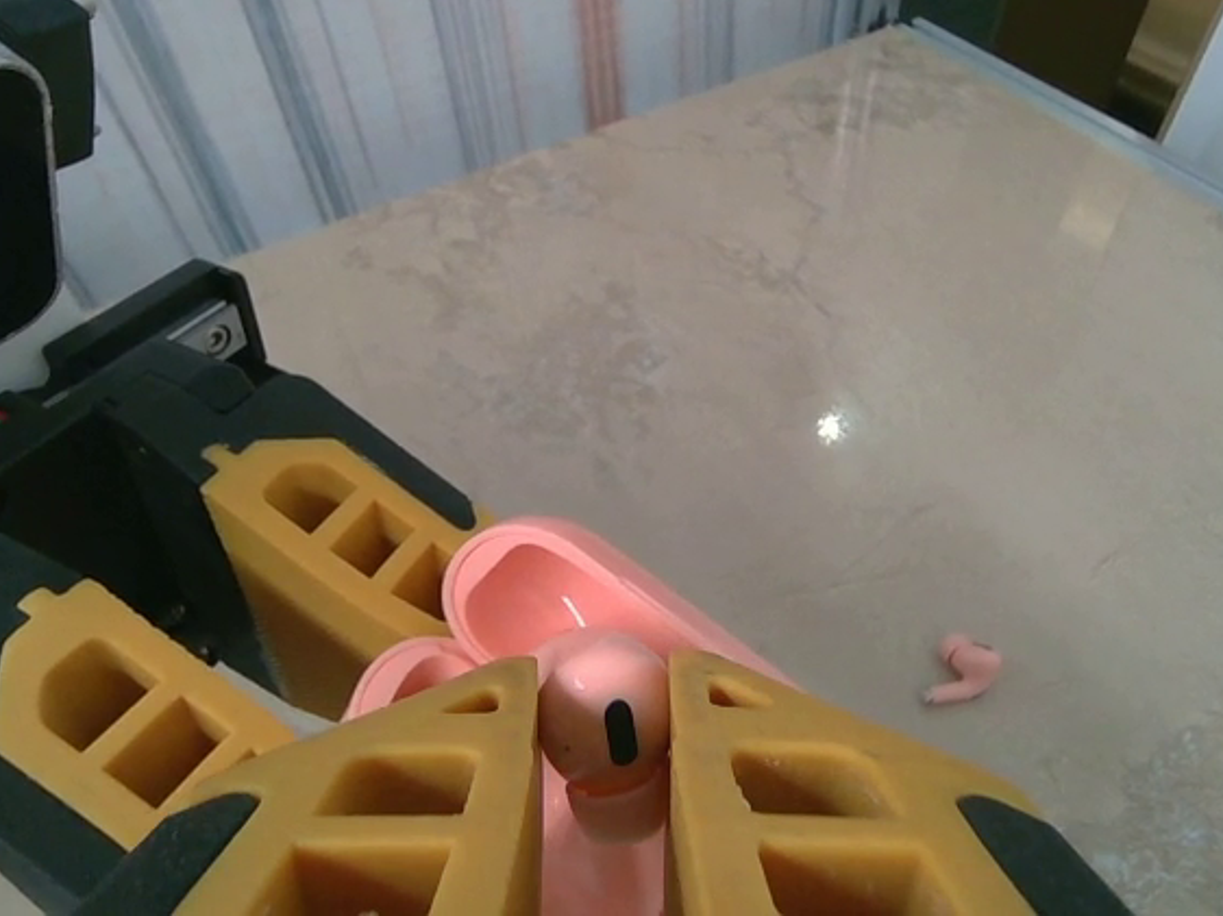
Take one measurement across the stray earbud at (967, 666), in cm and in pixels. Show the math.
Actual size ~ 2.5 cm
Edge pixels: (954, 704), (976, 643)
Size in the image = sqrt((976 - 954)**2 + (704 - 643)**2) = 65 px
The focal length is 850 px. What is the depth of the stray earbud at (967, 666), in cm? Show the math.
Depth = focal length * actual size / size in the image = 850 * 2.5 / 65 = 32.7 cm
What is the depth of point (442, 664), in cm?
10.7
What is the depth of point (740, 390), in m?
0.439
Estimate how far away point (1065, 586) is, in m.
0.353
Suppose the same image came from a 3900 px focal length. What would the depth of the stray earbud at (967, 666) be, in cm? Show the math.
Depth = focal length * actual size / size in the image = 3900 * 2.5 / 65 = 150.0 cm
